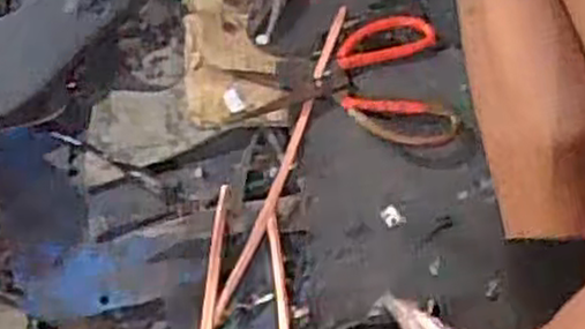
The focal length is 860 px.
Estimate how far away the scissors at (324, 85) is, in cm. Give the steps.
Edges: (228, 111), (460, 130)
Actual size parallel to the image plane ≈ 19.8 cm
Size in the image = sqrt((460 - 228)^2 + (130 - 111)^2) = 233 px
Depth = focal length * actual size / size in the image = 860 * 19.8 / 233 = 73.1 cm
